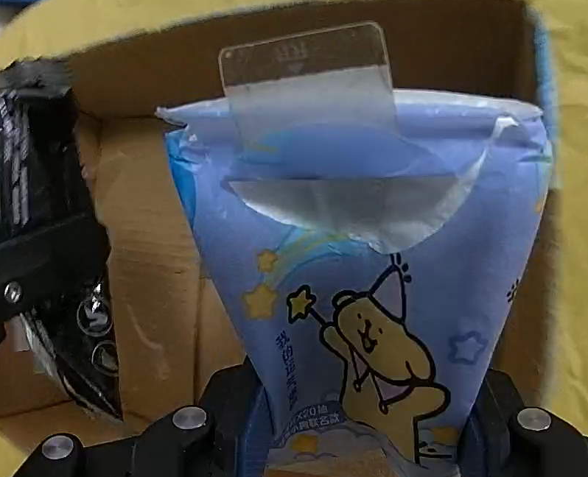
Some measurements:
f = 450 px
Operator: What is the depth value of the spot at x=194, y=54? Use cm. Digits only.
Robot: 22.8
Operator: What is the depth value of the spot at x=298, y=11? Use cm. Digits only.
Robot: 17.9
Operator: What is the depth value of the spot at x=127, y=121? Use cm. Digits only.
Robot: 34.3
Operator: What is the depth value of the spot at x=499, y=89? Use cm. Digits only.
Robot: 21.0
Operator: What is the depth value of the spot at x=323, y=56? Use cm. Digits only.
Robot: 6.8
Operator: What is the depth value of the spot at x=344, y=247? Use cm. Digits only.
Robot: 7.8
